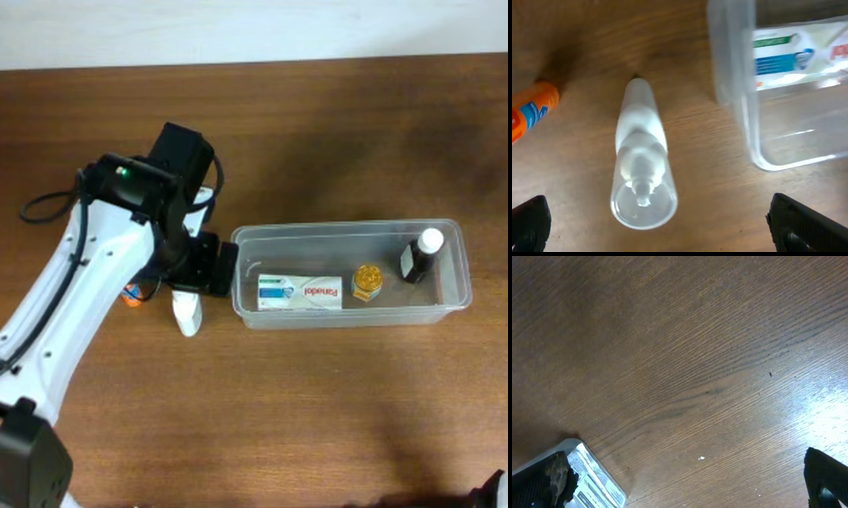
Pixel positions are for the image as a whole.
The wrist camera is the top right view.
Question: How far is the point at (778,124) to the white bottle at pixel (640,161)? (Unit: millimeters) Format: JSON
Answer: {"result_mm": 197}

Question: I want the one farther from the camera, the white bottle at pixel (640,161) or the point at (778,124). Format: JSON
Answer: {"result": "point at (778,124)"}

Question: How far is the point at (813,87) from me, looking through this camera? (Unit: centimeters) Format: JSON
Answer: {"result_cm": 24.9}

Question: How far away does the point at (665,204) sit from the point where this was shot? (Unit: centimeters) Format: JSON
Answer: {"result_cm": 10.7}

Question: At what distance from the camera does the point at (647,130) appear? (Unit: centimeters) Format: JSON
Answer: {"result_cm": 13.0}

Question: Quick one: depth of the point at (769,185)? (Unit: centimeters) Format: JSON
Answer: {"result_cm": 29.4}

